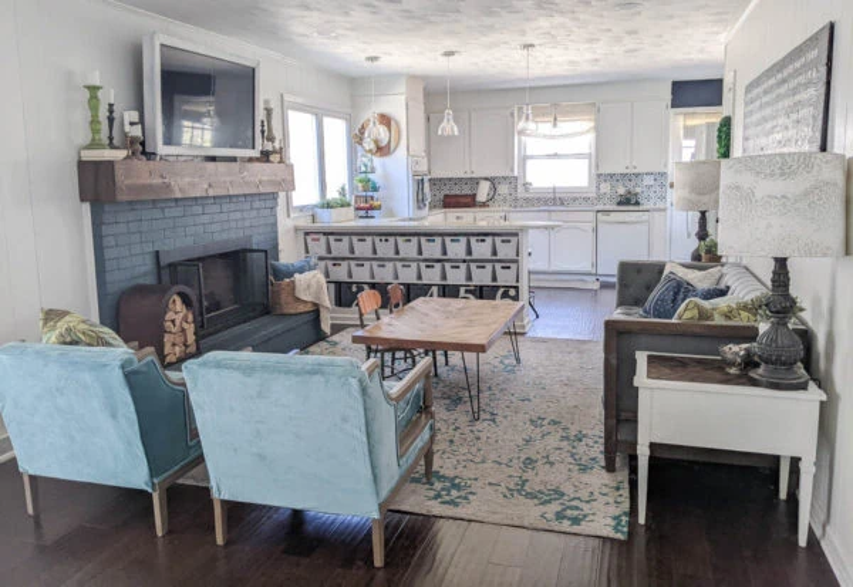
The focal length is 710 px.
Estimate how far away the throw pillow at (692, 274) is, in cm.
444.5
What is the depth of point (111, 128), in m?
4.36
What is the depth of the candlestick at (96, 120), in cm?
419.5
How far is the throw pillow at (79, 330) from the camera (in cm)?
319.5
